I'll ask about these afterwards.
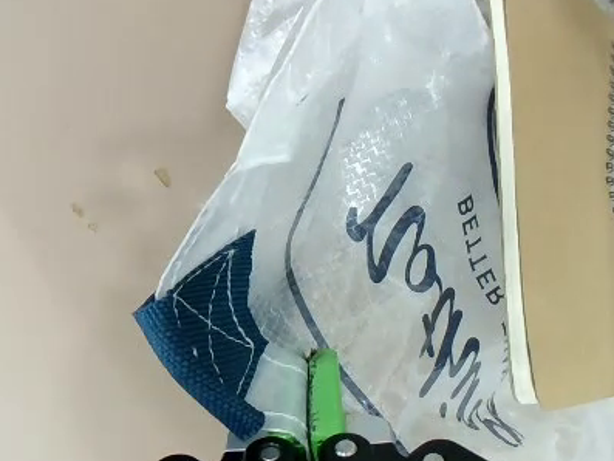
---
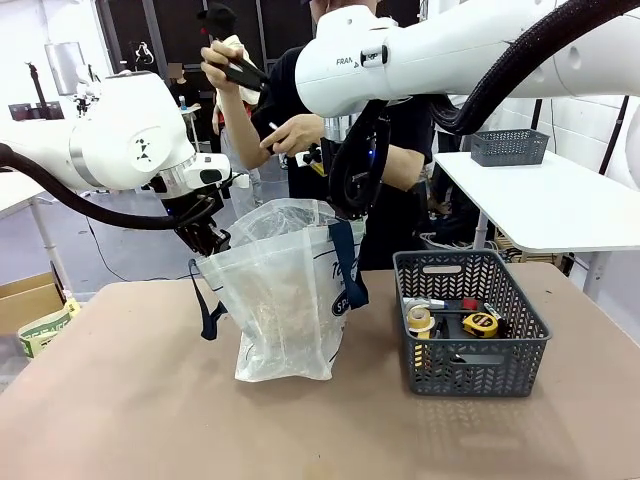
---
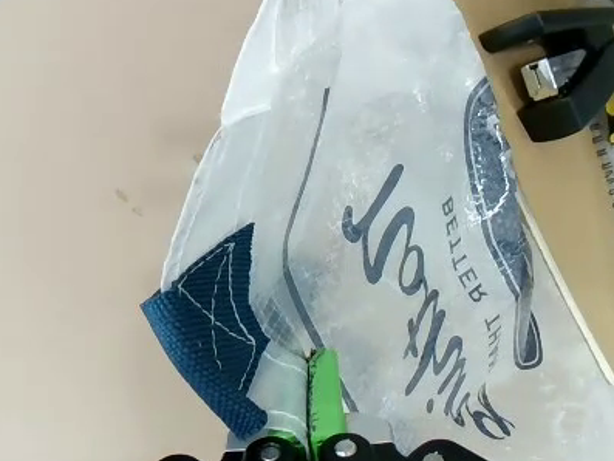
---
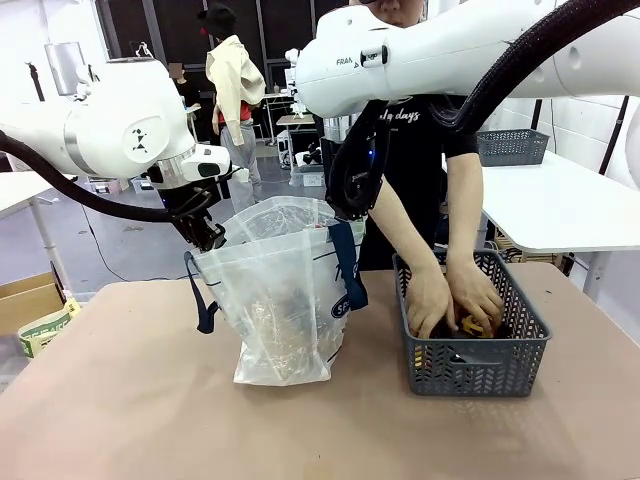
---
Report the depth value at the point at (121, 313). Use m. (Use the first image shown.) around 0.340 m
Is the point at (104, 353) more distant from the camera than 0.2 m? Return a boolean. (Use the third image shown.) true
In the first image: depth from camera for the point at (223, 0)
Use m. around 0.309 m
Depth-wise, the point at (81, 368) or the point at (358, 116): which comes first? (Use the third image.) the point at (358, 116)
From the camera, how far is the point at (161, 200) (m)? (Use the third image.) around 0.354 m
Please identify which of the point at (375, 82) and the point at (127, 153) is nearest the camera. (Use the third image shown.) the point at (375, 82)
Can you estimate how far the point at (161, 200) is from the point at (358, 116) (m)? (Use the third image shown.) around 0.234 m
